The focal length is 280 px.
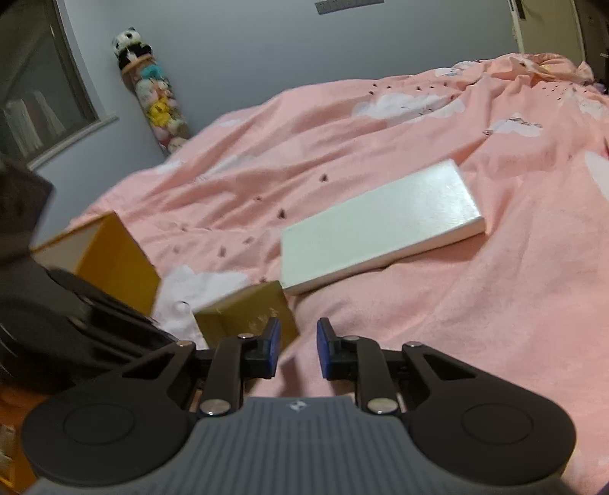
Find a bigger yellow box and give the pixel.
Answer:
(113, 262)

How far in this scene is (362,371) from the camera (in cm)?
7.5

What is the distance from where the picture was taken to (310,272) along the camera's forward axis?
0.195m

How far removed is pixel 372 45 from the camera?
1.371 metres

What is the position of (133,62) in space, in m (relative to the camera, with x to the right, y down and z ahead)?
(-1.194, -1.397, 1.408)

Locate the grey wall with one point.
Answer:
(304,57)

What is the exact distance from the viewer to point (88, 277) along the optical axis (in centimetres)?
21.4

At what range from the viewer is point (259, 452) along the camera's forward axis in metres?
0.041

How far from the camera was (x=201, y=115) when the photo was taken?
1848 mm

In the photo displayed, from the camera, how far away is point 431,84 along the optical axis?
52.4 cm

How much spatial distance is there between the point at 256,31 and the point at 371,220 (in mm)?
1926

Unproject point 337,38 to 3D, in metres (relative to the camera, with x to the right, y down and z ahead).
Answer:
(0.229, -1.377, 1.382)

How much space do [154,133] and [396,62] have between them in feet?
5.830

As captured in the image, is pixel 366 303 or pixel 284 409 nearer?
pixel 284 409

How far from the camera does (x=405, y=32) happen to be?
1258 mm

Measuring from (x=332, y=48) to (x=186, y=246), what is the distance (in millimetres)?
1739

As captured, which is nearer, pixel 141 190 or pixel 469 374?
pixel 469 374

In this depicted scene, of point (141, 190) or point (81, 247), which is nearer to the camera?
point (81, 247)

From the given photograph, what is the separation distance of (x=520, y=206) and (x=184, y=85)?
221.0cm
